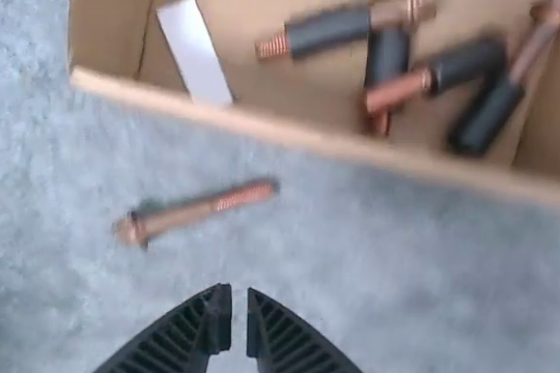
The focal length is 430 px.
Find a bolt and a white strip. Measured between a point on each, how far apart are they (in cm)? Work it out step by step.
Bolt: at (196, 211), depth: about 20.0 cm
White strip: at (192, 48), depth: about 19.8 cm
Offset across the image: about 7.3 cm
Depth offset = 20.0 - 19.8 = 0.2 cm
Total distance = sqrt(offset across the image^2 + depth offset^2) = sqrt(7.3^2 + 0.2^2) = 7.3 cm
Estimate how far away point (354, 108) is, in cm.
20.4
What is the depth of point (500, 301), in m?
0.220
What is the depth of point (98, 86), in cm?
13.7
